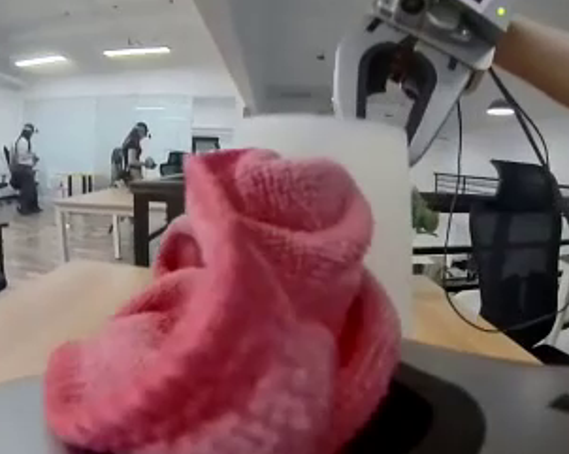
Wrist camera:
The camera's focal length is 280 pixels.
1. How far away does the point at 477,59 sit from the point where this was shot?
approx. 16.7 centimeters
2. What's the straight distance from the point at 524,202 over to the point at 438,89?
approx. 93.4 centimeters
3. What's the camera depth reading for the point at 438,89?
approx. 18.0 centimeters
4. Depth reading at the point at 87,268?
approx. 78.7 centimeters
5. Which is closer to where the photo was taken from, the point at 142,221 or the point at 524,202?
the point at 524,202
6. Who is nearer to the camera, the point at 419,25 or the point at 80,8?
the point at 419,25
